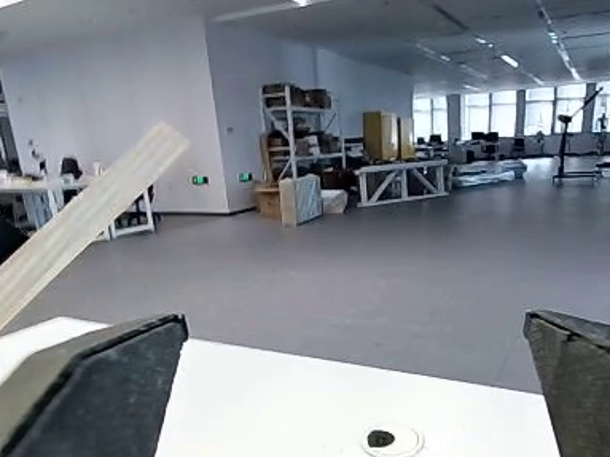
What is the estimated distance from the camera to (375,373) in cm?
55.2

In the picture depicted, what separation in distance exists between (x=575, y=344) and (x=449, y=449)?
1.232 ft

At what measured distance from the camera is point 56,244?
0.930ft

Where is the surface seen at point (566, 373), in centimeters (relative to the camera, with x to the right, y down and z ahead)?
(4.5, 2.5, 7.8)

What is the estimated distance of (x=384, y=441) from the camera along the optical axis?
1.377 feet

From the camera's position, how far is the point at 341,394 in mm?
516

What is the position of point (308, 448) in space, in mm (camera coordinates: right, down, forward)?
(2, 203, 426)

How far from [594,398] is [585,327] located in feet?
0.045

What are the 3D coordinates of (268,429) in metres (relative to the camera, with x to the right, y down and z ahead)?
(-0.037, 0.200, 0.465)

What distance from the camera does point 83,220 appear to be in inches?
11.46

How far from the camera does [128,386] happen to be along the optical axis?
0.077 meters

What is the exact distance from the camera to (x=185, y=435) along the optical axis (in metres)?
0.474

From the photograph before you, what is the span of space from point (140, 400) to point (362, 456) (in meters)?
0.376

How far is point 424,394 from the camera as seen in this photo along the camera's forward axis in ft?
1.621

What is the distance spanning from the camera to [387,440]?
42.2 centimetres
